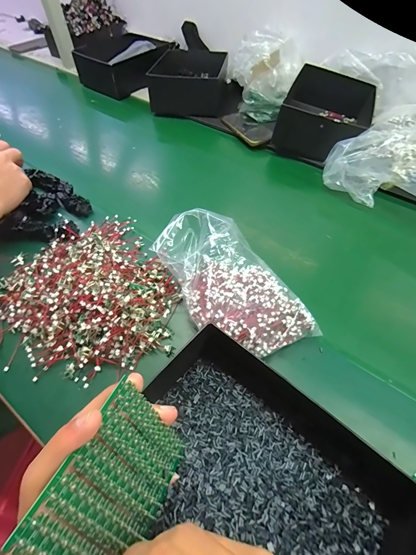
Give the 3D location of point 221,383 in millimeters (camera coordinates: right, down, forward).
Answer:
(15, 116, 315)

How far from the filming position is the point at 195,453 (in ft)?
0.863

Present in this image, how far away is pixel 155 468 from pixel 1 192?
43.0 cm

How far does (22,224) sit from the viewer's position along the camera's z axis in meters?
0.486

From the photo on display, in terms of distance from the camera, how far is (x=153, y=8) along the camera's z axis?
1.087m

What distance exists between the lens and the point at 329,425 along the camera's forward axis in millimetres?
291

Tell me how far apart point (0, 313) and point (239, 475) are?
38.7cm

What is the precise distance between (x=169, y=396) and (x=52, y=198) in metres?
0.430

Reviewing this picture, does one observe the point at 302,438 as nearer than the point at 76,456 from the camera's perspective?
No

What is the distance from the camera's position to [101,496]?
0.159 metres

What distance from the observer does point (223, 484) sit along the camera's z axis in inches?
9.67

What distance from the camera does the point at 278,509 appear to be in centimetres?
24.5

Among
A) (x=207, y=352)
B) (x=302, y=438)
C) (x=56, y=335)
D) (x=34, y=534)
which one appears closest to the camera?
(x=34, y=534)

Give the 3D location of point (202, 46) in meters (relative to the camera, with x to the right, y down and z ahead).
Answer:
(-0.019, -0.747, 0.934)

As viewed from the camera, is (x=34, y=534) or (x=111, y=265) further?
(x=111, y=265)

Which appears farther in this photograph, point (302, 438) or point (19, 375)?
point (19, 375)

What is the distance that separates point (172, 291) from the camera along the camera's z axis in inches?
17.14

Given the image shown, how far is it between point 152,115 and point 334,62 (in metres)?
0.491

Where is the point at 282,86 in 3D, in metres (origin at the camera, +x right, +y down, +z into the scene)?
(0.199, -0.511, 0.773)

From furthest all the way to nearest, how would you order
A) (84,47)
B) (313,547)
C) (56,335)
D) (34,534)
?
(84,47) > (56,335) > (313,547) > (34,534)

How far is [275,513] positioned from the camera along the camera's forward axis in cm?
24.3

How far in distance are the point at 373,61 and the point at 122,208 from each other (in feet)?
3.585

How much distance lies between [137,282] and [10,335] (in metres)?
0.188
